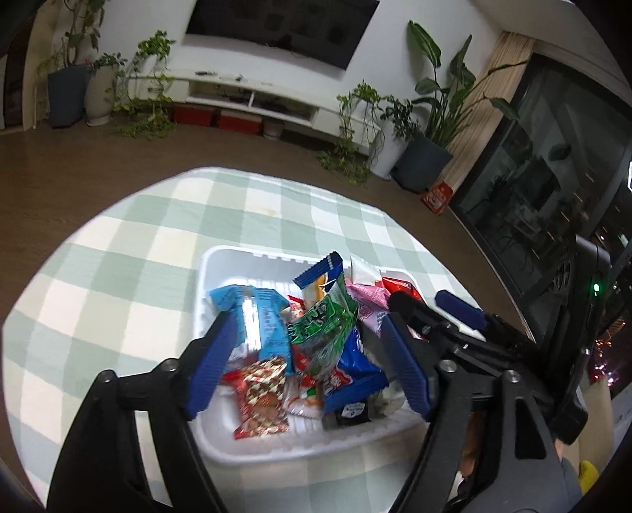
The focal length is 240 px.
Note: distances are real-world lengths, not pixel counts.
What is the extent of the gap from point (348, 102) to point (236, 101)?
2.784 ft

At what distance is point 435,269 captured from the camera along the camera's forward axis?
16.53 inches

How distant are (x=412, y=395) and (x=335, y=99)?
2.17 metres

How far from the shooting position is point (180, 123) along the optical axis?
1.51m

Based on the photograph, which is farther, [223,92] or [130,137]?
[223,92]

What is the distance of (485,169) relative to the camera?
205.3 centimetres

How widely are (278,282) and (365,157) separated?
6.762 ft

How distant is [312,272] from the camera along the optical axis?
0.22m

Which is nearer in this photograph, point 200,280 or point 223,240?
point 200,280

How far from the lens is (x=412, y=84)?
1642mm

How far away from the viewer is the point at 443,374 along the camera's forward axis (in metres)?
0.07

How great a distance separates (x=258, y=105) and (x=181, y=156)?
2.433ft

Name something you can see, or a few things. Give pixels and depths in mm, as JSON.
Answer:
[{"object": "green packet", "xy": [324, 332], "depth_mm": 166}, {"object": "light blue packet", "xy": [257, 320], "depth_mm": 174}, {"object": "dark blue packet", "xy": [352, 379], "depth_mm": 157}, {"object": "red-and-white packet", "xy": [263, 399], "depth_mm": 136}, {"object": "white tray", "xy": [205, 276], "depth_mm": 213}]

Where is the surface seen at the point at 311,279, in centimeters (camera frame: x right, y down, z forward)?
(0.3, 2.4, 21.6)

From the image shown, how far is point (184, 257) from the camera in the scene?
0.806 ft

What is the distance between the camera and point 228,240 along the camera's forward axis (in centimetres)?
28.5

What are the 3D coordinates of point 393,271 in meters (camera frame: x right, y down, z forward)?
(0.118, 0.026, 0.321)

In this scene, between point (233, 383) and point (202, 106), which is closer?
point (233, 383)
